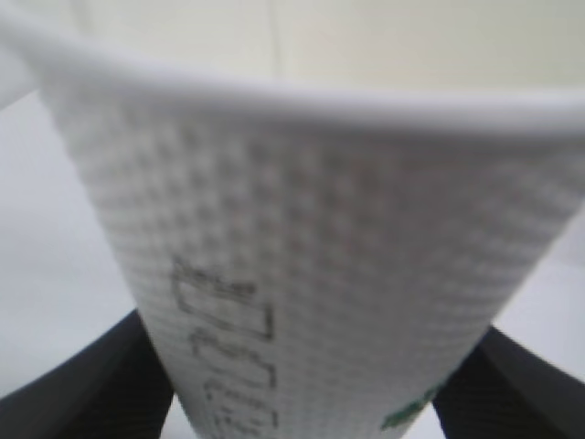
The photo places pixel [52, 270] at a depth of 31 centimetres.
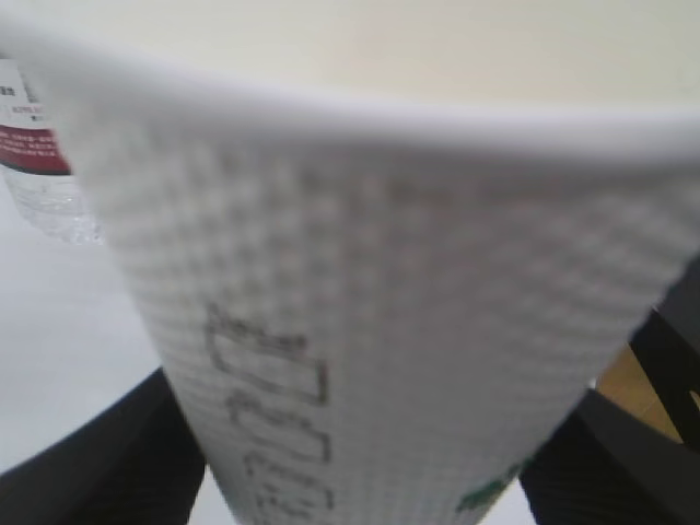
The photo places pixel [85, 334] at a depth of 30 centimetres.
